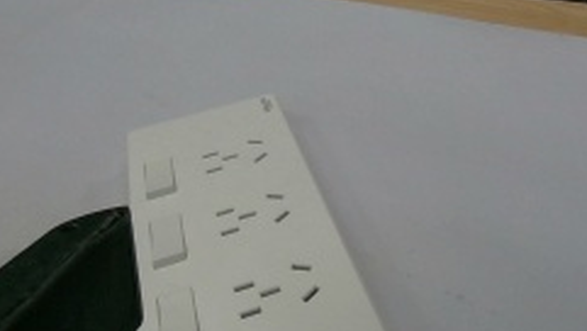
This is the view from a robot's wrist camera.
From this vantage point, how far off is the strip at pixel (247, 300)? In inches, please. Answer in a sentence. Answer: The camera is separated from the strip at pixel (247, 300) by 7.8 inches.
Along the viewing direction, how far away is the point at (425, 303)? In inches, please. Answer in a sentence. Answer: The camera sees the point at (425, 303) at a depth of 8.4 inches.
How far away from the viewer does the point at (103, 186) sit? In inches, please. Answer in a sentence. Answer: Seen from the camera, the point at (103, 186) lies at a depth of 12.0 inches.
